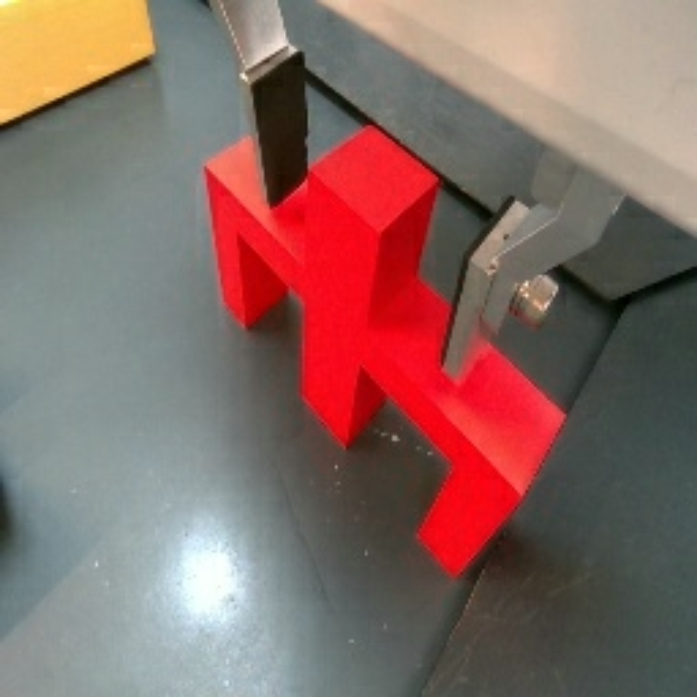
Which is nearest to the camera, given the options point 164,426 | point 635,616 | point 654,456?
point 635,616

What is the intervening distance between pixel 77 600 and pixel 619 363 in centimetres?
25.8

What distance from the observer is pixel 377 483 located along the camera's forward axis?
0.19 meters

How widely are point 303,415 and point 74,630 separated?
10.9cm

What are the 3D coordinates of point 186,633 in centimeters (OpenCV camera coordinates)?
(-5.8, 8.1, 15.9)

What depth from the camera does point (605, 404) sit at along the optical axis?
0.20 meters

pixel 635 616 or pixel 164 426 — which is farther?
pixel 164 426

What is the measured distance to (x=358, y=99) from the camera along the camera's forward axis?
31.8 cm

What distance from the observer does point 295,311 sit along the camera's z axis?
23.5cm

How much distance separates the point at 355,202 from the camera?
0.412 feet

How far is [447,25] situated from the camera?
0.07 metres

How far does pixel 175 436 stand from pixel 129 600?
54mm

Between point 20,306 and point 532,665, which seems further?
point 20,306

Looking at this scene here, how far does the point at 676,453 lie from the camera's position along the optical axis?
0.16 m

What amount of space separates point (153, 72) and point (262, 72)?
24.5cm

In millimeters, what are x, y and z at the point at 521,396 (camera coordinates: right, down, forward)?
(59, 12, 139)

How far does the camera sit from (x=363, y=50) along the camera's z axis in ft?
1.03

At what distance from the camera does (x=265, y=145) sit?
0.512 feet

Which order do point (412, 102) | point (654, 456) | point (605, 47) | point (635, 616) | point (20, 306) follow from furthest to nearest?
point (412, 102) > point (20, 306) > point (654, 456) > point (635, 616) > point (605, 47)

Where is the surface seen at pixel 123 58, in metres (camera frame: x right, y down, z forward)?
(-0.165, -0.166, 0.321)

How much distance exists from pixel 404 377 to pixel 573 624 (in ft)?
0.27

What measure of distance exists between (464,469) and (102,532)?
145 millimetres

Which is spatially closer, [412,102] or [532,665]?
[532,665]
